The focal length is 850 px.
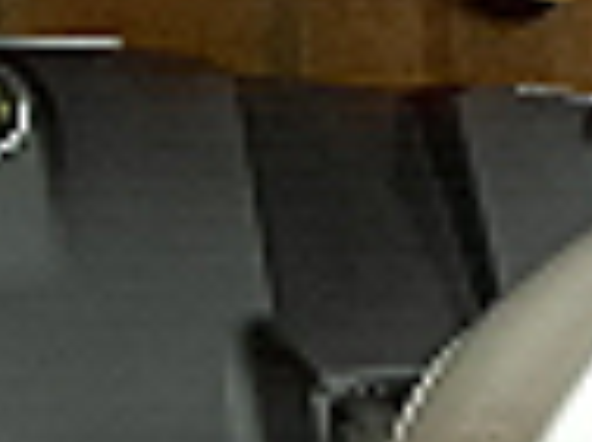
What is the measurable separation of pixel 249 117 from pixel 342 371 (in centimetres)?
19.5

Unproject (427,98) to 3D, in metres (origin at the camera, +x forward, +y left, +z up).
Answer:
(0.698, -0.103, 0.096)

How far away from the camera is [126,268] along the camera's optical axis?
495mm

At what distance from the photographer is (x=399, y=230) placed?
2.128ft

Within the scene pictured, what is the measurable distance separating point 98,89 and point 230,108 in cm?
8.8

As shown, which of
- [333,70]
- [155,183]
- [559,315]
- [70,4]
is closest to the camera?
[559,315]

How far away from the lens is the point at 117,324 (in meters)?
0.481

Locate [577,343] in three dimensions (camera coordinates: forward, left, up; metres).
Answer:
(0.117, -0.038, -0.017)

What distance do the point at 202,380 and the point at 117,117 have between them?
6.69 inches

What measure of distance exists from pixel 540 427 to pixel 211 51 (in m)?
0.817

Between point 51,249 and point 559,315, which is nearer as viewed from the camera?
point 559,315

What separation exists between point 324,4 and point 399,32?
0.105 metres

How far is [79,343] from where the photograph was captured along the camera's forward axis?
46.7 cm

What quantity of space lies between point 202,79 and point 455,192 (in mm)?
223

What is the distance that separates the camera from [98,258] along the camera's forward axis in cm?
48.9

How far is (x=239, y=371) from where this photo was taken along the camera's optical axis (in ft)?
1.640

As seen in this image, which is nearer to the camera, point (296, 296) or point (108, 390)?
point (108, 390)

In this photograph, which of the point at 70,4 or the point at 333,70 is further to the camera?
the point at 333,70

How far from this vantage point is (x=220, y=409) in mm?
487

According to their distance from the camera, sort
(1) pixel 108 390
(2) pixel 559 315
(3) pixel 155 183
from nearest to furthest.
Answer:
(2) pixel 559 315, (1) pixel 108 390, (3) pixel 155 183

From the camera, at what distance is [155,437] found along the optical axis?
1.526ft

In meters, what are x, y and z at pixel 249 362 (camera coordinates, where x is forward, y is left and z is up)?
(0.503, 0.029, -0.084)

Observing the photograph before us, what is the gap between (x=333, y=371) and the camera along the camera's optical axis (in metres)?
0.569
